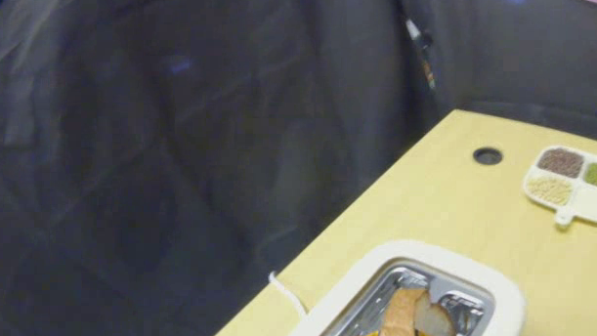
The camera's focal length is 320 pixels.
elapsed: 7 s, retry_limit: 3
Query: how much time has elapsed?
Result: 7 seconds have elapsed.
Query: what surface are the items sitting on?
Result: They're on a light yellow, wood-look tabletop.
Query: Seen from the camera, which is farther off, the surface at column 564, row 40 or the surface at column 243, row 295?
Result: the surface at column 243, row 295
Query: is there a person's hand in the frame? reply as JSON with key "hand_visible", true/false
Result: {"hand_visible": false}
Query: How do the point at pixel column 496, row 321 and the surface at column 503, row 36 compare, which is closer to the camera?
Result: the point at pixel column 496, row 321
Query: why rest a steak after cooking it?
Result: Resting lets the juices settle so less runs out when you cut it.
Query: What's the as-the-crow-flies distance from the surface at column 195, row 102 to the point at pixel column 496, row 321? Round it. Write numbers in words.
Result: fifty-eight centimetres
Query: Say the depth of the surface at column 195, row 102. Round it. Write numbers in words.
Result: fifty-seven centimetres
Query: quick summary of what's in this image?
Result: A pale wood-look table in front of dark fabric, with a white-rimmed metal container holding what looks like bread and a white divided tray of small grains or beads.
